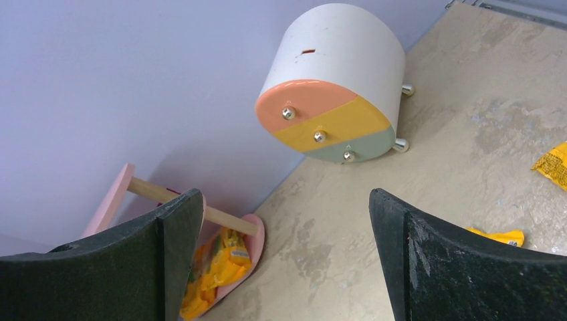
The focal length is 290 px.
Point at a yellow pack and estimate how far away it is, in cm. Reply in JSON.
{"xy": [231, 263], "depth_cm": 65.1}
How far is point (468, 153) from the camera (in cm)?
42.6
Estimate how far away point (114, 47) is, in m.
0.574
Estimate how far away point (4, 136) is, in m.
0.637
